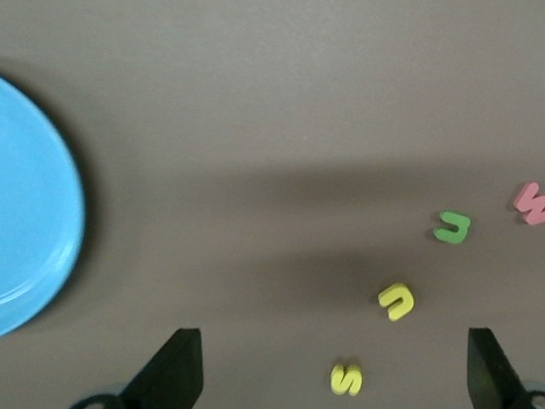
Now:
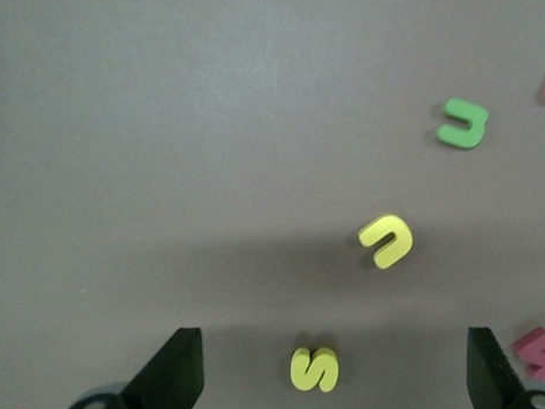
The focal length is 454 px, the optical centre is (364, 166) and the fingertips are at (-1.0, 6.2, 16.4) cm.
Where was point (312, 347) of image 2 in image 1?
[345, 364]
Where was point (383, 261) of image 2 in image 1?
[394, 315]
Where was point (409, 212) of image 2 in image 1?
[413, 282]
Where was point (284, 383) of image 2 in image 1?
[326, 388]
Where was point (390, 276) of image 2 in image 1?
[398, 324]
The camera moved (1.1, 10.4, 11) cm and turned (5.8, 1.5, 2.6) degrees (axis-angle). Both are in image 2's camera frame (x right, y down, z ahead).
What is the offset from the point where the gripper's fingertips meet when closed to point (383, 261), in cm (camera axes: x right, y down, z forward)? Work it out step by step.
Match in image 1: (394, 315)
Lens distortion: small
Without the rotation = (394, 315) rotated by (-5.8, -1.5, -2.6) degrees = (391, 366)
Parallax in y = 366 − 261 = 105 px
Pixels from centre = 366 − 166 = 200 px
Depth = (focal length × move down − pixels from centre × move ahead) ÷ parallax = (454 × 10.4 − 200 × 11) ÷ 105 = (4721.6 − 2200) ÷ 105 = 2521.6 ÷ 105 = 24.0 cm
Right of the camera = (x − centre x) × depth ÷ focal length = (383 − 364) × 24.0 ÷ 454 = 1.0 cm
Down from the camera = (y − centre y) × depth ÷ focal length = (261 − 166) × 24.0 ÷ 454 = 5.0 cm
Offset = (right, down, depth) − fingertips = (1.0, 5.0, 24.0) − (-1.0, 6.2, 16.4) = (2.0, -1.2, 7.6) cm
Is that point where the fingertips would close? no
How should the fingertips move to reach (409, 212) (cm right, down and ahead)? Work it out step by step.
Match in image 1: (413, 282)
Lens distortion: small
Without the rotation = (413, 282) rotated by (-5.8, -1.5, -2.6) degrees = (409, 330)
Parallax in y = 330 − 212 = 118 px
Pixels from centre = 330 − 166 = 164 px
Depth = (focal length × move down − pixels from centre × move ahead) ÷ parallax = (454 × 10.4 − 164 × 11) ÷ 118 = (4721.6 − 1804) ÷ 118 = 2917.6 ÷ 118 = 24.7 cm
Right of the camera = (x − centre x) × depth ÷ focal length = (409 − 364) × 24.7 ÷ 454 = 2.4 cm
Down from the camera = (y − centre y) × depth ÷ focal length = (212 − 166) × 24.7 ÷ 454 = 2.5 cm
Offset = (right, down, depth) − fingertips = (2.4, 2.5, 24.7) − (-1.0, 6.2, 16.4) = (3.4, -3.7, 8.3) cm
Is that point where the fingertips would close? no
